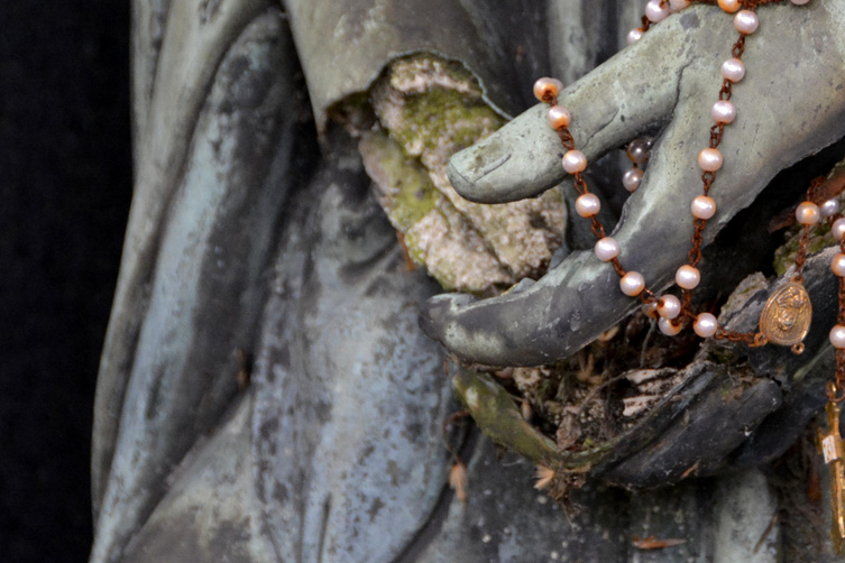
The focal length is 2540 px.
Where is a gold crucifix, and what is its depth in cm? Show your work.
Pixel: (836, 474)
Edges: (832, 399), (838, 551)
Apparent size = √((838 − 832)² + (551 − 399)²) = 152 px
Physical size ≈ 4.0 cm
Distance = focal length × physical size ÷ apparent size = 2540 × 4.0 ÷ 152 = 66.8 cm
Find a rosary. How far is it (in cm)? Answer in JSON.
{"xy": [703, 205], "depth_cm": 65.0}
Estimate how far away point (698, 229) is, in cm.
65.5
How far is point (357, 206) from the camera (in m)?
0.78
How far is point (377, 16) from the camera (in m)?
0.74
